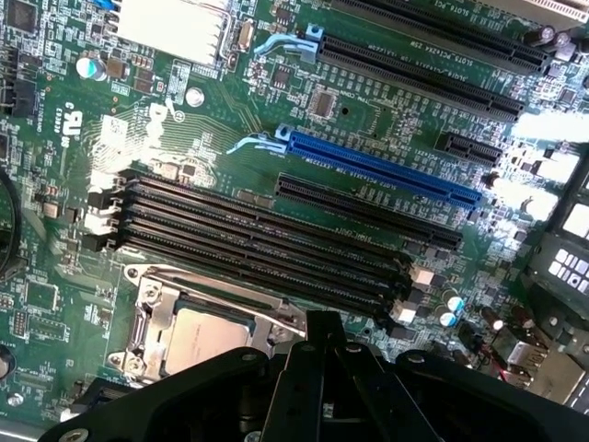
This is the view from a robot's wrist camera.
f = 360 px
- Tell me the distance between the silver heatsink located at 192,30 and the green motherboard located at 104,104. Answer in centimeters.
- 5.3cm
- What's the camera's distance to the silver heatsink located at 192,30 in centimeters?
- 14.5cm
